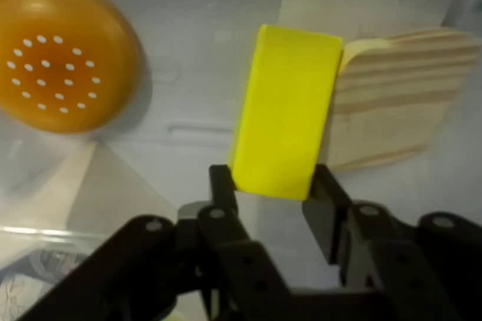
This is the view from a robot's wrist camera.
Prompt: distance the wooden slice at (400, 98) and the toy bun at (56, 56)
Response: Just about 5.6 inches.

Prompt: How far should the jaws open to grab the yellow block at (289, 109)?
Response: Close to 1.2 inches.

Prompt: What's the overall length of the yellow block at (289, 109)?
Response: Somewhere around 2.4 inches.

